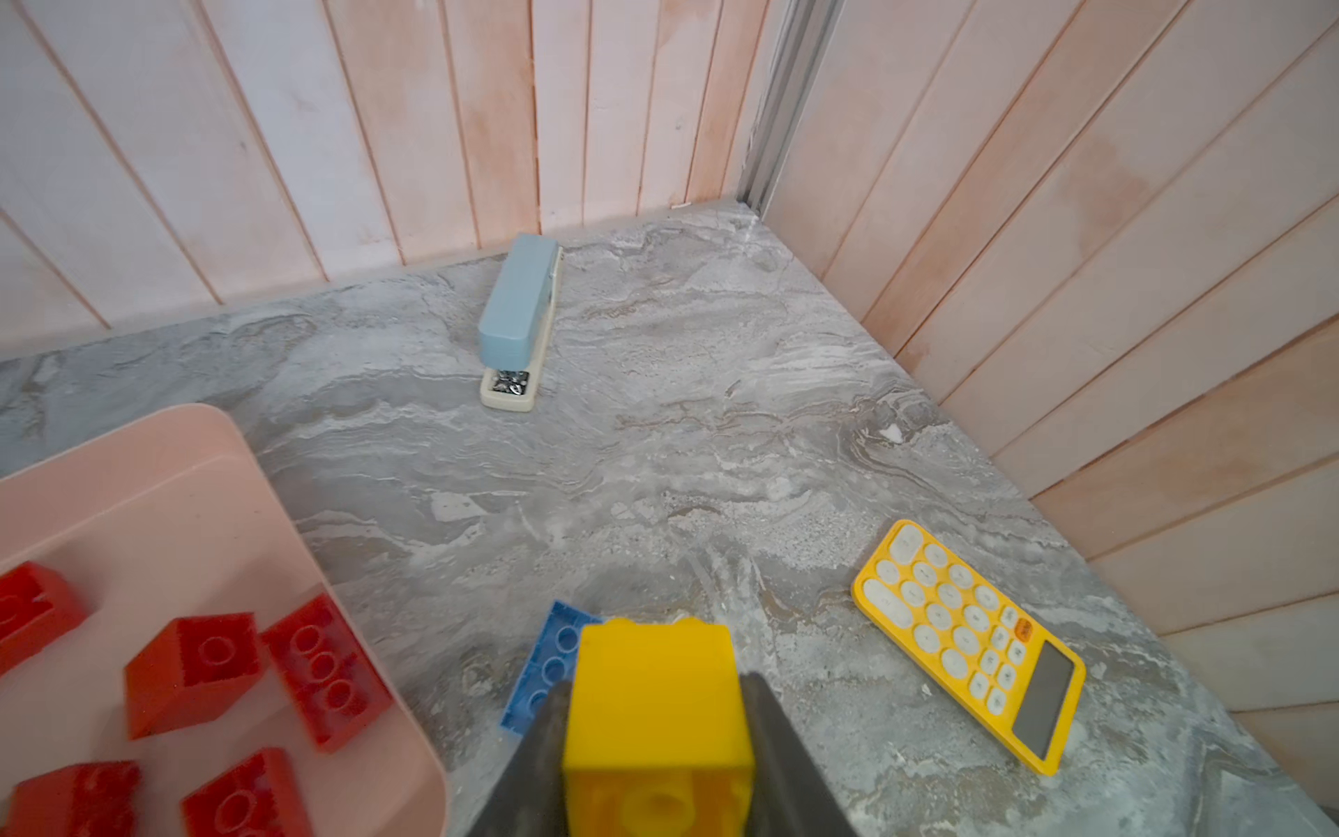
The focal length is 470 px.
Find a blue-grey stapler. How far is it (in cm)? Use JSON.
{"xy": [523, 303], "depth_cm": 33.0}
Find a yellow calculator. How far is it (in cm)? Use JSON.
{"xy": [987, 652], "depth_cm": 30.4}
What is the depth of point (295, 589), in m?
0.263
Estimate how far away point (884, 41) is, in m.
0.436
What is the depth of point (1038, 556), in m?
0.371
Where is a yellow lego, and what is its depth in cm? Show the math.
Location: (657, 757)
Opposite edges: (568, 727), (747, 727)
Span in pixels = 747 - 568 = 179 px
Physical span ≈ 3.0 cm
Depth = focal length × physical span / span in pixels = 470 × 3.0 / 179 = 7.9 cm
